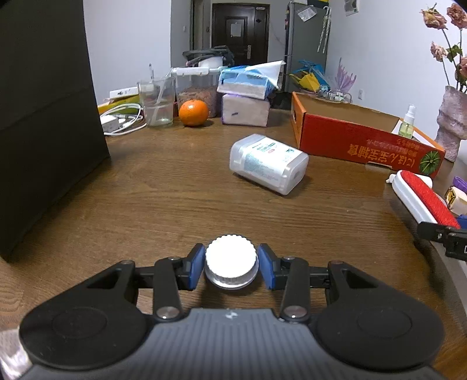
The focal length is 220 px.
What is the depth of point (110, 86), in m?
2.342
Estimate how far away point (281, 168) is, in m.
0.234
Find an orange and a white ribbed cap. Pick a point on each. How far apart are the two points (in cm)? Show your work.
Orange: at (193, 112), depth ≈ 42.1 cm
White ribbed cap: at (231, 262), depth ≈ 13.9 cm
Difference in the image plane ≈ 22.6 cm
Depth difference = 42.1 − 13.9 = 28.2 cm
Total distance = √(difference in the image plane² + depth difference²) = √(22.6² + 28.2²) = 36.1 cm
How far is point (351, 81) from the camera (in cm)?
168.9
